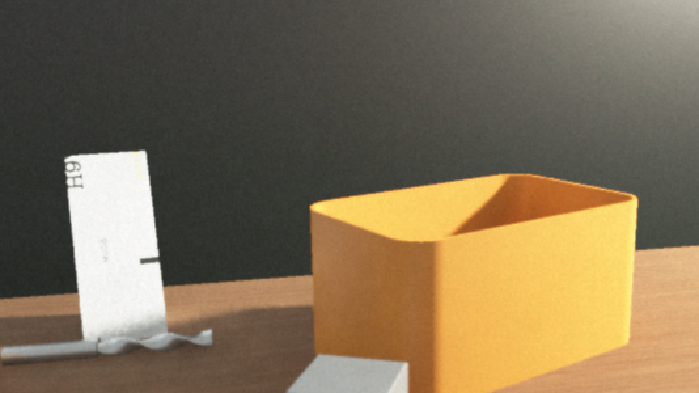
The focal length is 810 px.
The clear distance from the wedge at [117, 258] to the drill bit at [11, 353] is 12 millimetres.
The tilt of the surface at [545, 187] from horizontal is 90°.
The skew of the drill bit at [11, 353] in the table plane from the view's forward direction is 81°.
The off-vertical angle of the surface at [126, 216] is 24°.
